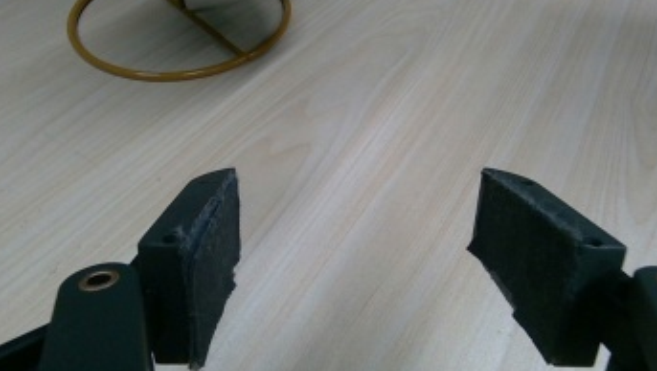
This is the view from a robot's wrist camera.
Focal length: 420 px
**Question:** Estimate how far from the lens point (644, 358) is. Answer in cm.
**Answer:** 6.2 cm

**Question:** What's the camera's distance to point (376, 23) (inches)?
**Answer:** 12.2 in

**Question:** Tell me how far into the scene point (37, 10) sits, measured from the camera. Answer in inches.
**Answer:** 11.8 in

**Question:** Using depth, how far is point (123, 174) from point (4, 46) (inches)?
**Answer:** 6.1 in

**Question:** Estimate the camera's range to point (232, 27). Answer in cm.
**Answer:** 29.8 cm

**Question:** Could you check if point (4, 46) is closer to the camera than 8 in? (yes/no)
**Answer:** no

